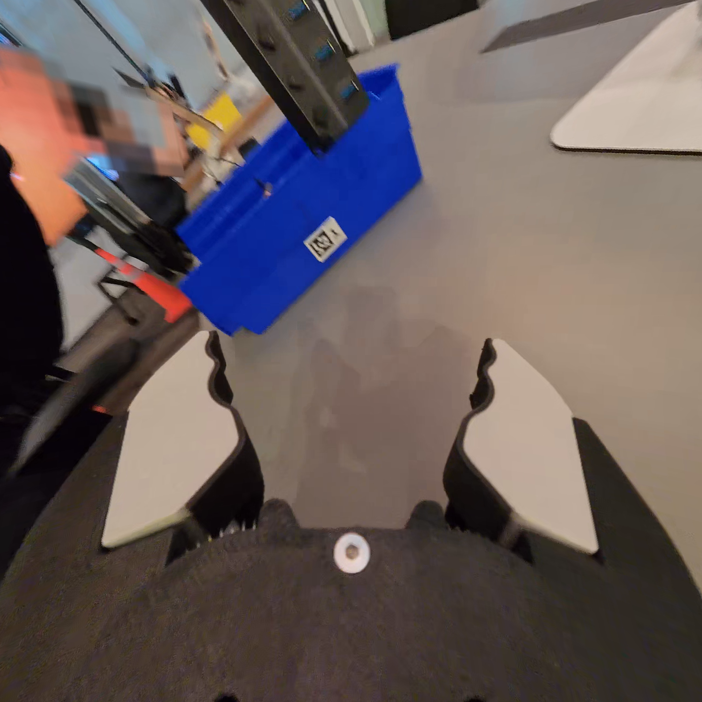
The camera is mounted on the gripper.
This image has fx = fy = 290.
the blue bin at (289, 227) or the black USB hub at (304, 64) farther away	the blue bin
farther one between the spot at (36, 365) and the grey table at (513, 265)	the spot at (36, 365)
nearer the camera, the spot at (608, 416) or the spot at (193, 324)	the spot at (608, 416)
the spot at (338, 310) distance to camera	29.7 centimetres
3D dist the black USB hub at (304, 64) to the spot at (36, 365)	40.0 centimetres
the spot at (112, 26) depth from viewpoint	322.4 centimetres
